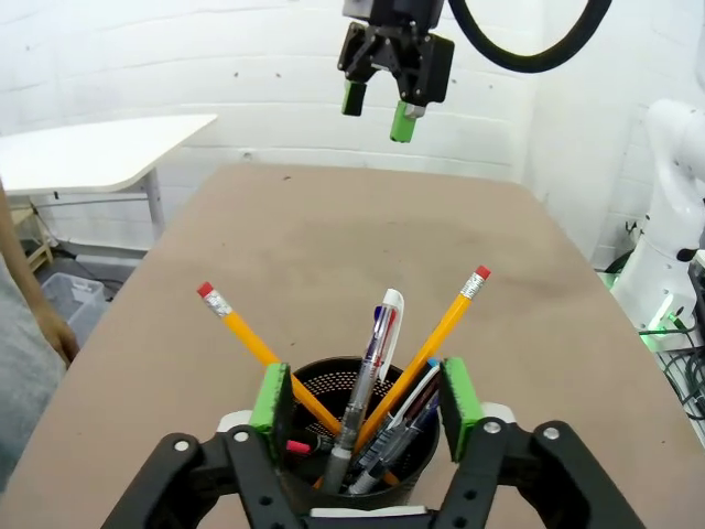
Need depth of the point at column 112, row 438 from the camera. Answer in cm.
It's 24.8 cm away.
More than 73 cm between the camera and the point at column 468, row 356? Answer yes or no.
no
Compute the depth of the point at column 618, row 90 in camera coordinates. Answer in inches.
53.2 in or so.
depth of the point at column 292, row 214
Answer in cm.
55.8 cm.
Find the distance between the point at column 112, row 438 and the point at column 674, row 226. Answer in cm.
Just about 76.6 cm.
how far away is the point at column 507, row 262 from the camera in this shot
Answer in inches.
The depth is 18.9 in.
